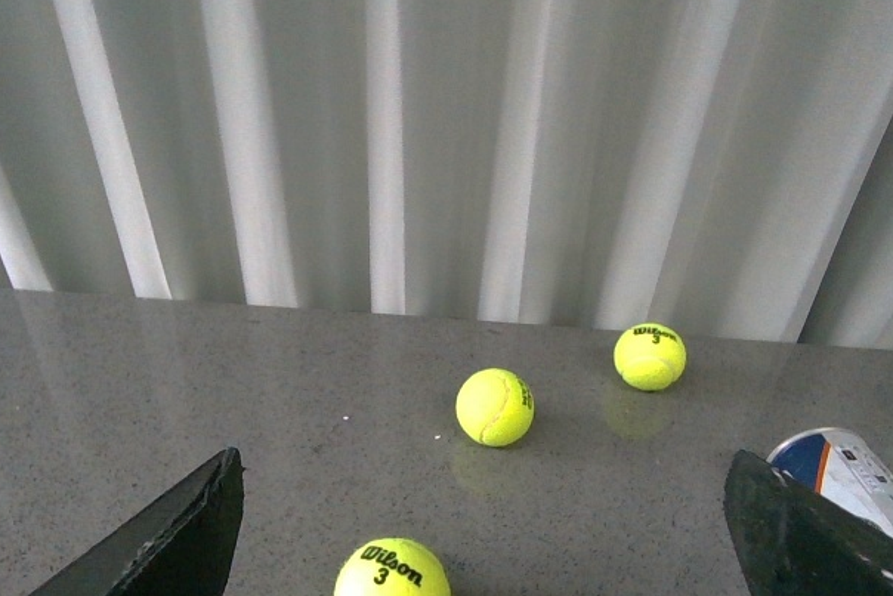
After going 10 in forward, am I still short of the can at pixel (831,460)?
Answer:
no
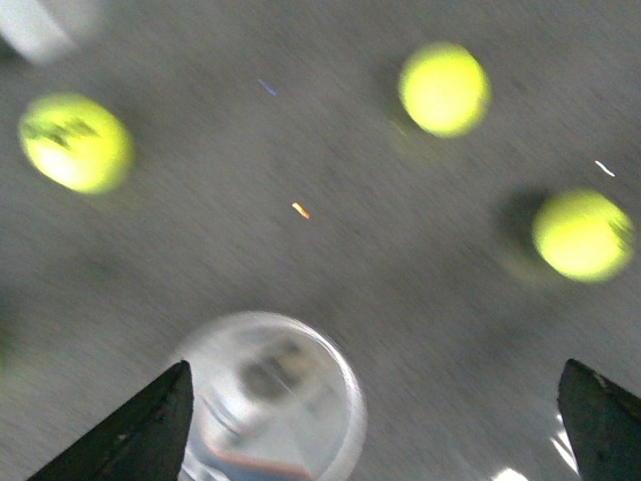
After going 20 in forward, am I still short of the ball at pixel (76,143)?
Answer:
no
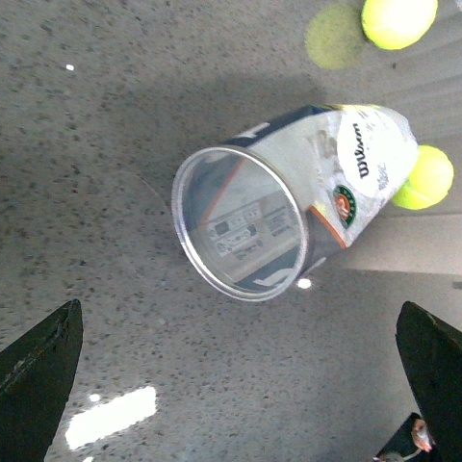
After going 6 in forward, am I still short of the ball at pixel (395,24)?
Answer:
yes
